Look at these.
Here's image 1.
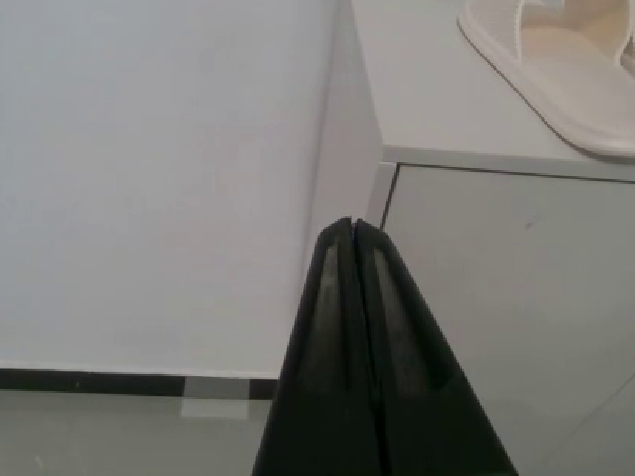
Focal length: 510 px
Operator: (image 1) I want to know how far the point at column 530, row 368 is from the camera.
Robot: Approx. 16.3 inches
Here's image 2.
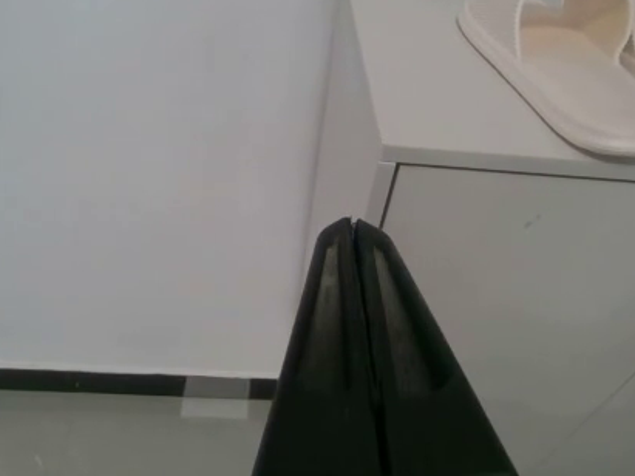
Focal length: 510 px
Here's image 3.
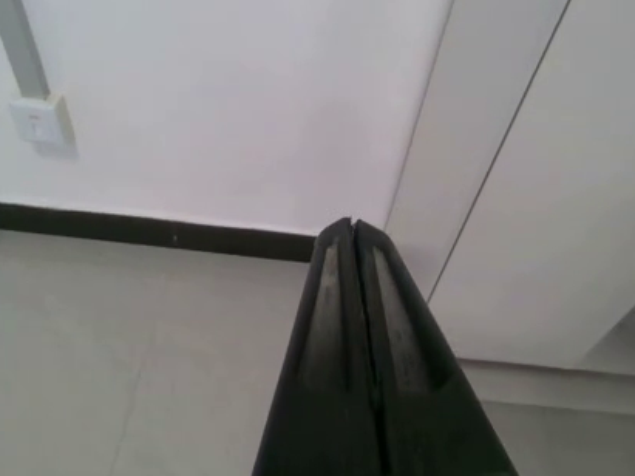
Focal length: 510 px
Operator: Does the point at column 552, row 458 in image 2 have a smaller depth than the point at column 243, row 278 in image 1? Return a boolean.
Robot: True
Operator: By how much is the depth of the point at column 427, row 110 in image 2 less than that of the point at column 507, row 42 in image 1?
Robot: 1.8 inches
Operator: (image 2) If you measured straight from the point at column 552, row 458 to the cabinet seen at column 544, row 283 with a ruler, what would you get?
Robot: Approx. 12.8 inches
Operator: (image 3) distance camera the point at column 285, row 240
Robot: Approx. 37.9 inches
